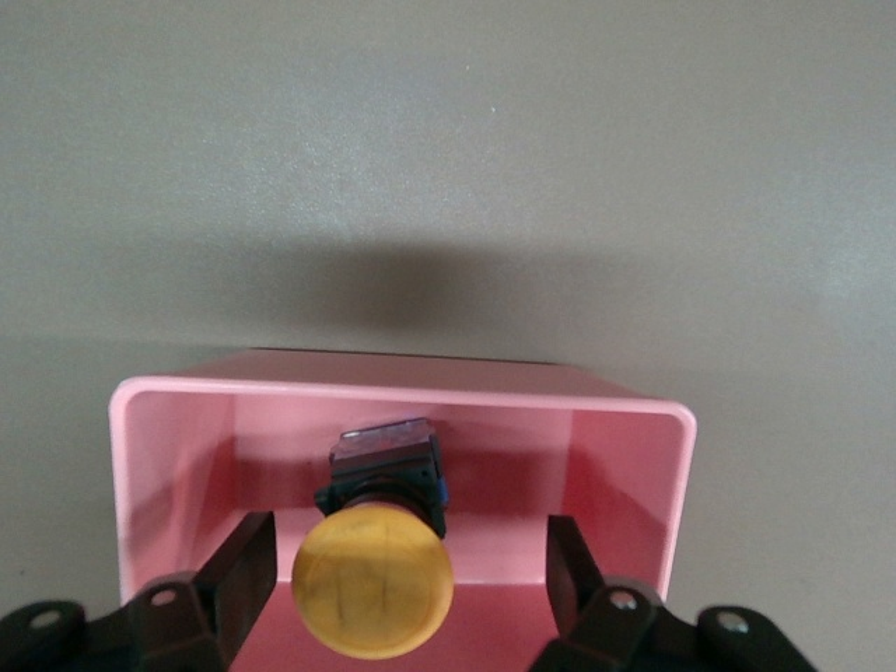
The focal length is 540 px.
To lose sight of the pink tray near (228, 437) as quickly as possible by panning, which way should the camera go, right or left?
right

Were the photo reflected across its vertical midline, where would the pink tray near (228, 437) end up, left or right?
right

